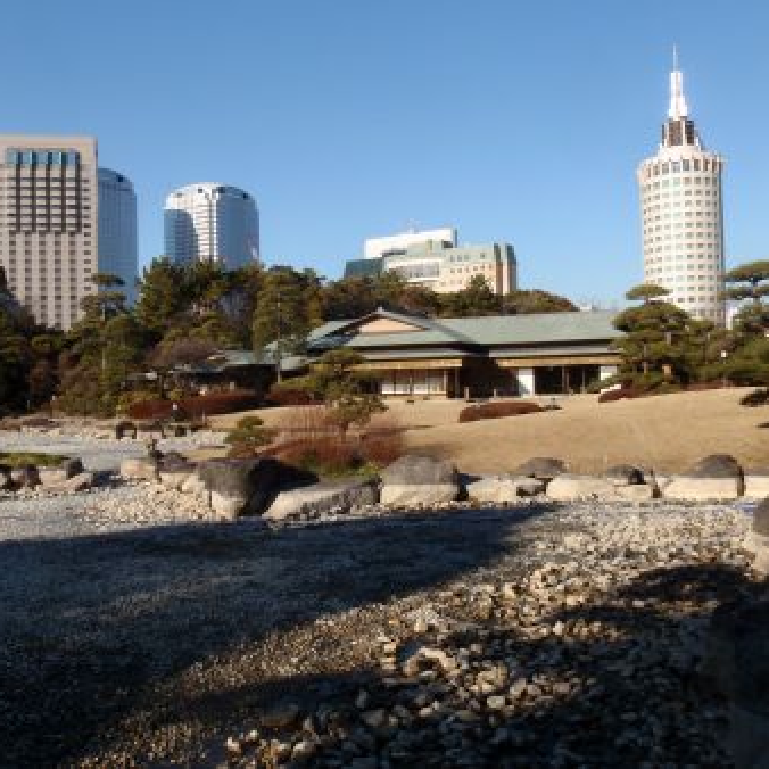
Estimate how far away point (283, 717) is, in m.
3.62
